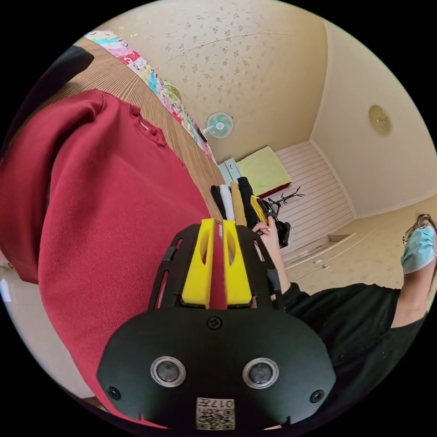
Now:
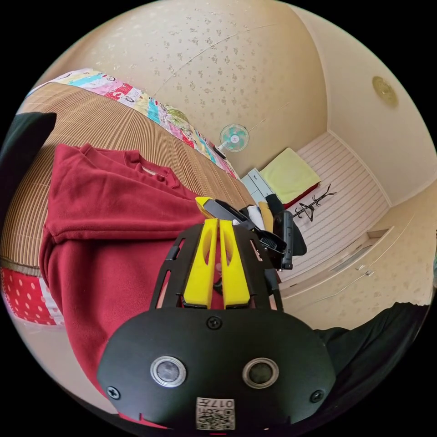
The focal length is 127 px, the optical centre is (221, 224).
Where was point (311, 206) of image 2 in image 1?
[278, 202]
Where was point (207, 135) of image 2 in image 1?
[194, 117]
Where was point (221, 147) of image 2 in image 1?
[204, 130]
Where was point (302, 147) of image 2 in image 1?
[282, 149]
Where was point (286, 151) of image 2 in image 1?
[265, 149]
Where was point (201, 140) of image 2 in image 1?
[188, 120]
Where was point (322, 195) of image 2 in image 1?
[291, 195]
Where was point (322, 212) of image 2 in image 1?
[288, 210]
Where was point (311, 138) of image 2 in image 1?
[292, 143]
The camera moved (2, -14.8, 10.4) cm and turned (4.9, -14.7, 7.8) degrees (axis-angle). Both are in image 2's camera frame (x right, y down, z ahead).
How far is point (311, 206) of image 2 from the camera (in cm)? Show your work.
Same point in image 1: (278, 202)
Lens distortion: too large to triangulate
Depth: about 299.7 cm
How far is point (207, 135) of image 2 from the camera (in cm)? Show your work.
Same point in image 1: (194, 117)
Lens distortion: too large to triangulate
Depth: about 225.2 cm
